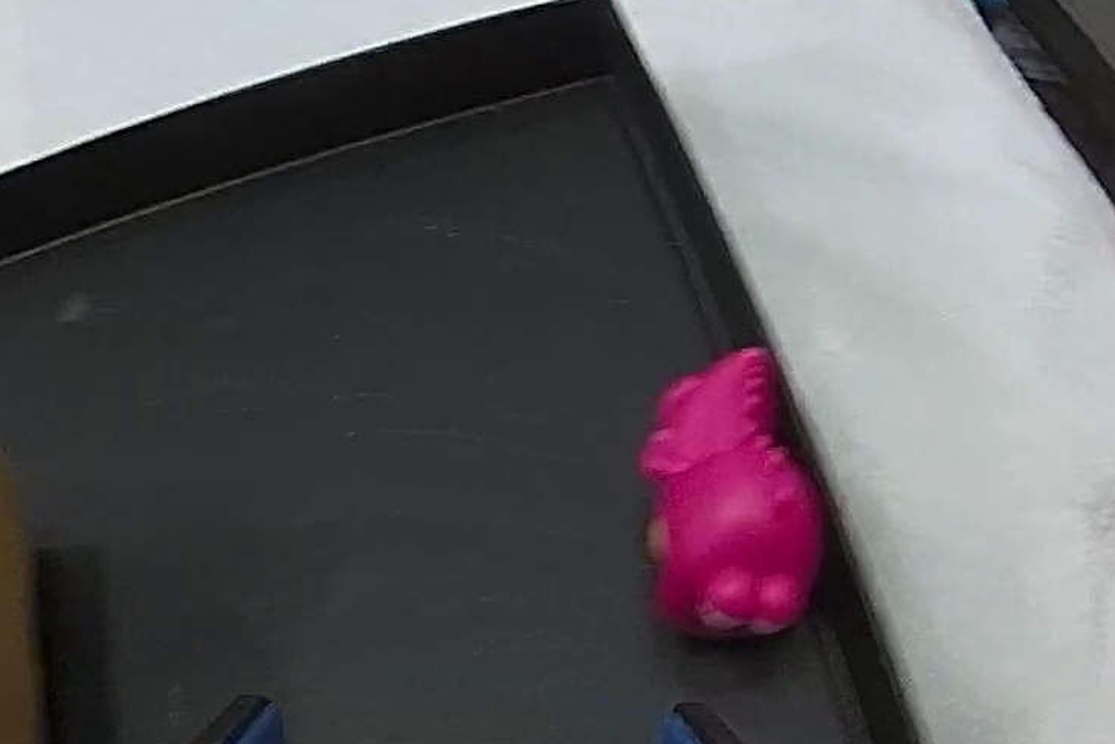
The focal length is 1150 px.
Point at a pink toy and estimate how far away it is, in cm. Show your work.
Location: (730, 520)
Opposite edges: (649, 504), (819, 485)
Span in the image = √((819 − 649)² + (504 − 485)²) = 171 px
Actual span ≈ 3.7 cm
Depth = focal length × actual span / span in the image = 1150 × 3.7 / 171 = 24.9 cm
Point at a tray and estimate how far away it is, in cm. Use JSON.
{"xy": [283, 391], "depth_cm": 30.7}
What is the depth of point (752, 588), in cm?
22.7
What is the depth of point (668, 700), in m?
0.246
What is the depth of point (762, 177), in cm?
31.0
